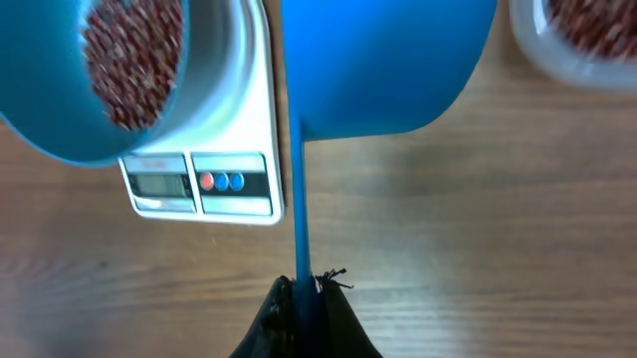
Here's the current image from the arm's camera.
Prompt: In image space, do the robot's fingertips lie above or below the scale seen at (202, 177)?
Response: below

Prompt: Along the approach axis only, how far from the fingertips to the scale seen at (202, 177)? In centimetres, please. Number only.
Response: 17.4

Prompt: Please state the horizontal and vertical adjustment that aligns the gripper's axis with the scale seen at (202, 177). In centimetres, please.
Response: 9.6 left; 4.1 down

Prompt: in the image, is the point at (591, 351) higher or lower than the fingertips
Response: lower

